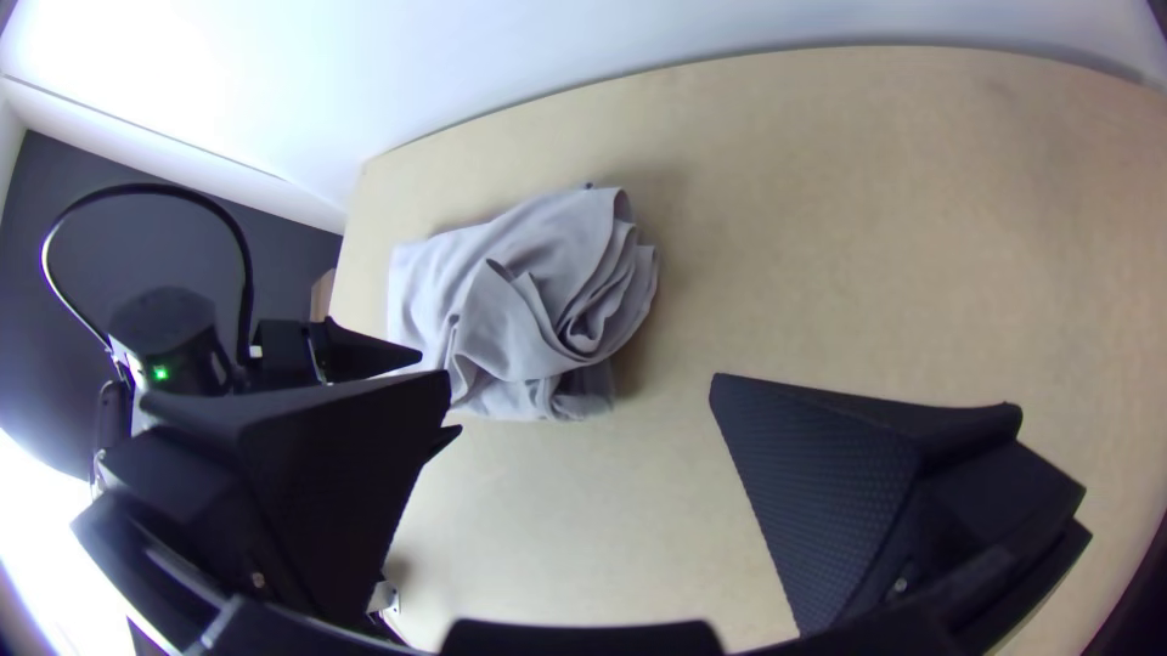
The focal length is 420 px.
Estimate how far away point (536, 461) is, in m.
0.335
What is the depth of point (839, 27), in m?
0.265
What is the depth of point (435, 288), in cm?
40.6
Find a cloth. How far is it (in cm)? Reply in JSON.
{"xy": [520, 292], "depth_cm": 29.8}
